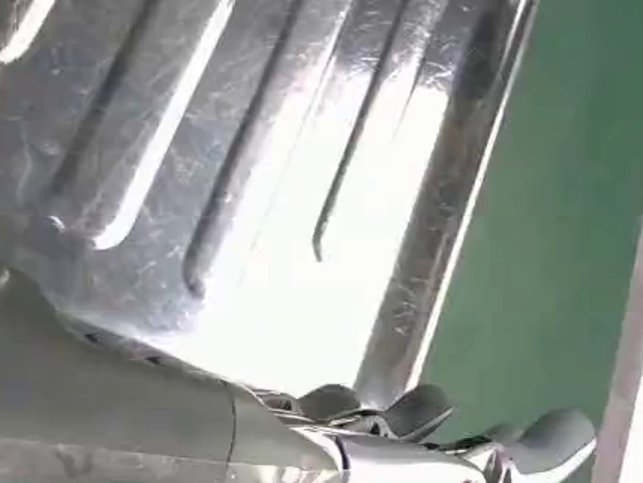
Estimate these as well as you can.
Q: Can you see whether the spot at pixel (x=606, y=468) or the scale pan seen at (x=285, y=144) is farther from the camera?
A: The spot at pixel (x=606, y=468) is further away.
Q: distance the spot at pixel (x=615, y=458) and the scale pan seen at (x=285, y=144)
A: 241.8 cm
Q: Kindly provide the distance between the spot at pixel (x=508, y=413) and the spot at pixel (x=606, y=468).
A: Best guess: 204.3 cm.
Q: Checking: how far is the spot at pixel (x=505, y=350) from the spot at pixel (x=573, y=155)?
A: Around 18.1 cm, point to point.
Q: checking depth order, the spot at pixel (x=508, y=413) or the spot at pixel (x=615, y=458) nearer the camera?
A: The spot at pixel (x=508, y=413) sits closer.
